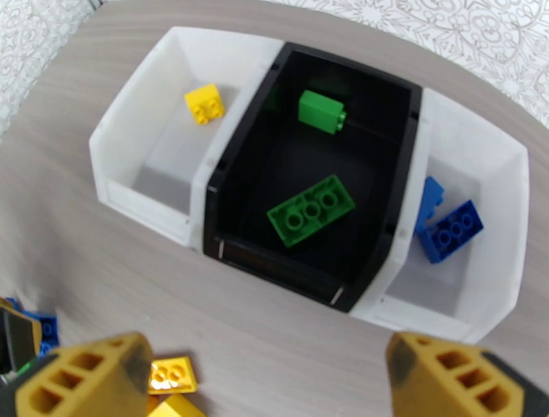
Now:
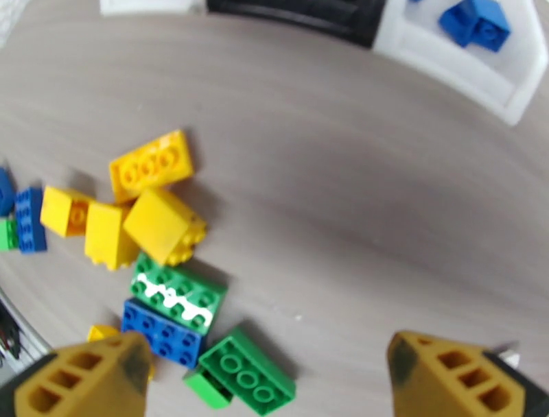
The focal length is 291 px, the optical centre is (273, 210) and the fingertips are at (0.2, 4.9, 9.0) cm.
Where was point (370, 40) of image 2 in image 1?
[348, 308]
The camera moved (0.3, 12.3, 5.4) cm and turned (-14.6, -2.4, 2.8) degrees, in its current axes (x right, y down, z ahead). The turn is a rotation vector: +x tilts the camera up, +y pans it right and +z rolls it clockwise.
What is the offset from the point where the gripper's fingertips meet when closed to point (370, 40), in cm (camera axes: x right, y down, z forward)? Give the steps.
Match in image 1: (348, 308)
Lens distortion: too large to triangulate
Depth ~ 14.8 cm
Right of the camera ~ 6.1 cm
Down from the camera ~ -10.6 cm
Offset = (right, down, depth) - fingertips = (6.1, -10.6, 14.8) - (0.2, 4.9, 9.0) = (5.9, -15.5, 5.8) cm
Between the fingers? no
